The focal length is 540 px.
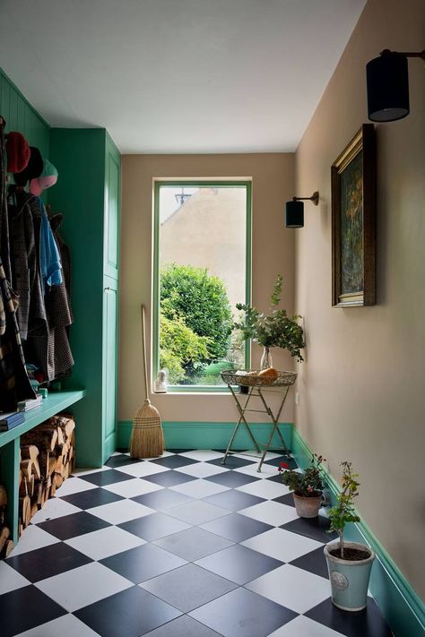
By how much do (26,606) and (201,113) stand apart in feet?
10.1

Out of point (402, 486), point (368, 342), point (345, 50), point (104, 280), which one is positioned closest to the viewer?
point (402, 486)

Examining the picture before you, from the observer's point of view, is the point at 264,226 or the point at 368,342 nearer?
the point at 368,342

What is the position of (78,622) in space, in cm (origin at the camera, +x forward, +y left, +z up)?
(194, 48, -109)

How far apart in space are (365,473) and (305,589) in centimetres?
53

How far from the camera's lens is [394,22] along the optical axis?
6.52 ft

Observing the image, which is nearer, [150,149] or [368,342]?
[368,342]

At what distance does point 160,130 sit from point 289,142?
41.6 inches

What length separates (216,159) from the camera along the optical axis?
15.2 ft

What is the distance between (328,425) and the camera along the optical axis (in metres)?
3.14

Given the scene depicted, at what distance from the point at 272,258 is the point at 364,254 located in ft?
7.99

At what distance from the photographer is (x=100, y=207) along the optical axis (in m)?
4.02

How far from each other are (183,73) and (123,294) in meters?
2.05

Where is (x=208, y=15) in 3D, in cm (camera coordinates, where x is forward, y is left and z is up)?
(253, 2, 142)

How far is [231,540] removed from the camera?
8.80ft

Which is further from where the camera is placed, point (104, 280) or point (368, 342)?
point (104, 280)

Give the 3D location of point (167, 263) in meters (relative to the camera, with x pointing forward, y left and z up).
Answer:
(4.78, 0.40, 0.49)

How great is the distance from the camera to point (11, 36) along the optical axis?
2.72 m

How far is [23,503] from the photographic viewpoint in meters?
2.76

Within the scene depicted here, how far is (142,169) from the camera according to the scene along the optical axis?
4656 millimetres

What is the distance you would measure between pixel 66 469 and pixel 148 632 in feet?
6.39

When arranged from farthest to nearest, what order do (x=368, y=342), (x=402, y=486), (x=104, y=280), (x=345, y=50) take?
1. (x=104, y=280)
2. (x=345, y=50)
3. (x=368, y=342)
4. (x=402, y=486)

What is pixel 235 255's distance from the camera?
476 cm
